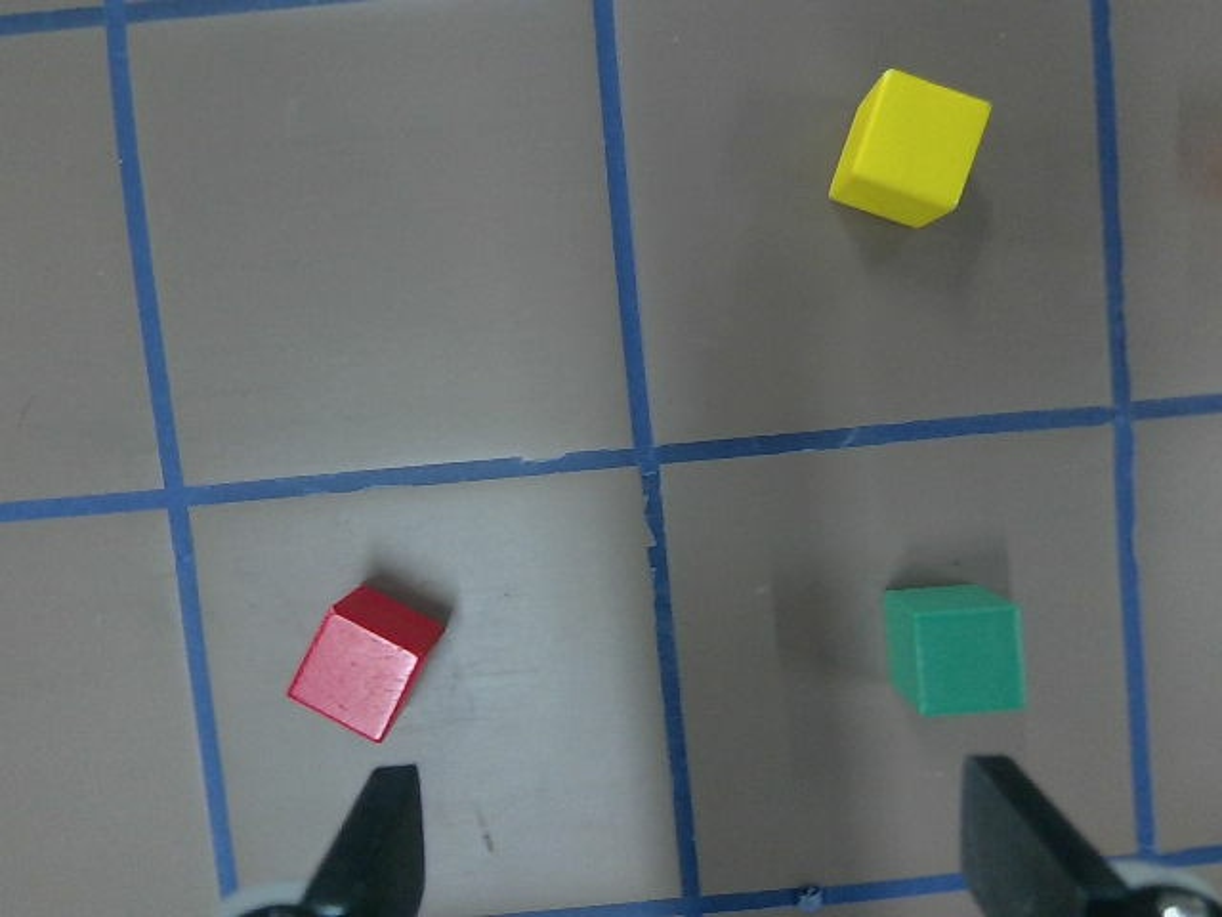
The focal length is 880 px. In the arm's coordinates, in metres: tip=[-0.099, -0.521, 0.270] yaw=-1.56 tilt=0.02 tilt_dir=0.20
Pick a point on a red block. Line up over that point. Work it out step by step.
Red block: pixel (358, 673)
Spot straight below the gripper: (645, 535)
Gap right in the image ≈ -0.131 m
Gap up in the image ≈ -0.057 m
Image right, in the arm's axes = (cos(yaw), sin(yaw)) = (cos(-1.56), sin(-1.56)) = (0.011, -1.000)
Image up, in the arm's axes = (-sin(yaw), cos(yaw)) = (1.000, 0.011)
Move = gap right · image right + gap up · image up = -0.131 · (0.011, -1.000) + (-0.057) · (1.000, 0.011) = (-0.058, 0.130) m
New position = tip + move = (-0.099, -0.521) + (-0.058, 0.130) = (-0.157, -0.391) m
Length of the move = √((-0.058)² + 0.130²) = 0.142 m
Lined up to begin with (within 0.02 m)? 0.142 ≥ 0.02, so no
